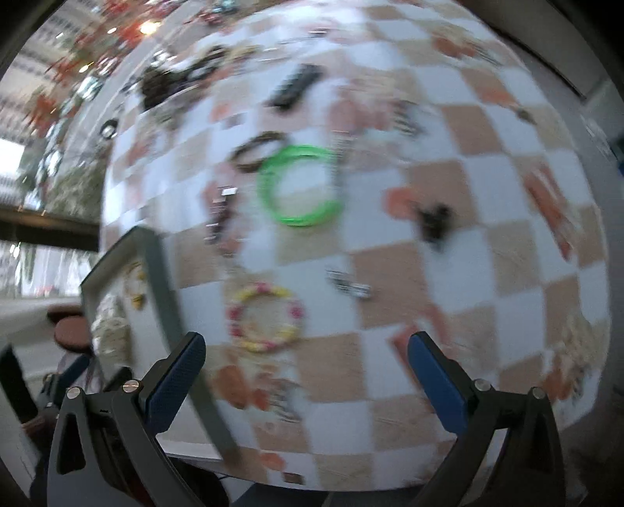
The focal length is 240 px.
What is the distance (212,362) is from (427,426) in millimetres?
230

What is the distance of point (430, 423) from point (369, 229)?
0.629ft

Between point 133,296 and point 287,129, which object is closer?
point 287,129

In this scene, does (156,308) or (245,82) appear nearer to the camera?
(156,308)

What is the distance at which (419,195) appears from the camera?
18.3 centimetres

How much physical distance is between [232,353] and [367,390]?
0.136 meters

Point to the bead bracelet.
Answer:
(265, 318)

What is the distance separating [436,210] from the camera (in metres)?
0.166

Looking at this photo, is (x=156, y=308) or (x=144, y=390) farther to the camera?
(x=156, y=308)

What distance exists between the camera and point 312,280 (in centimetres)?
20.6

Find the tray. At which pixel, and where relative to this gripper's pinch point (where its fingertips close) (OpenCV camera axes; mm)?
(162, 273), offset (-169, -28, 116)

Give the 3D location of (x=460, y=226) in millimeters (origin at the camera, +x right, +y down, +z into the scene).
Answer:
(132, -34, 172)

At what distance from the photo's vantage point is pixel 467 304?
16.8 cm

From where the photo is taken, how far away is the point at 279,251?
8.51 inches

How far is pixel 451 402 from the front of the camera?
0.061 meters

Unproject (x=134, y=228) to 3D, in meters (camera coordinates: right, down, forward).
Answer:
(-0.206, -0.045, 0.232)

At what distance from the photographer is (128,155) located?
0.302m

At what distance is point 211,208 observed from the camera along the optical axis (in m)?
0.240

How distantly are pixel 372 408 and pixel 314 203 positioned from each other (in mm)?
194
